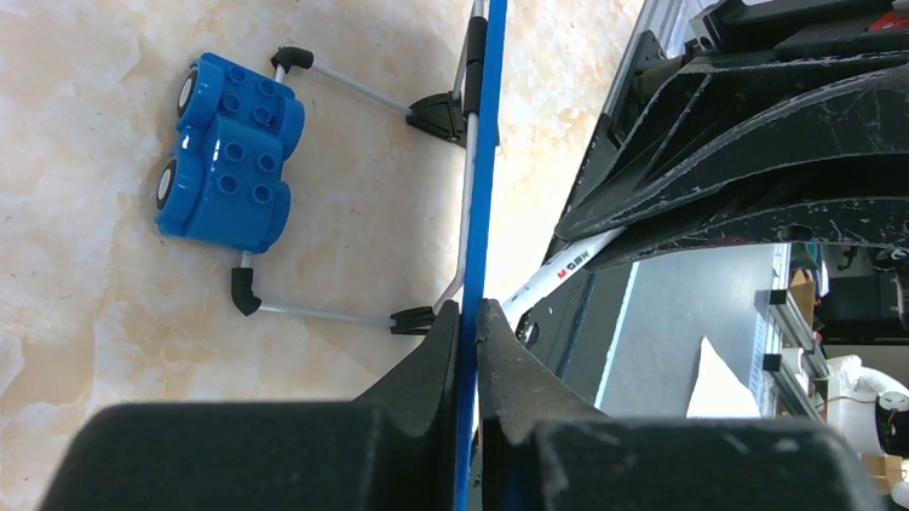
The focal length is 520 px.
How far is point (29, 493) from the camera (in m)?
0.208
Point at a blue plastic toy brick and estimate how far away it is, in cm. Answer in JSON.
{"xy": [222, 195], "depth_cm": 23.5}
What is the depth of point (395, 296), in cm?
34.6
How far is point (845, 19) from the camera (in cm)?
14.3
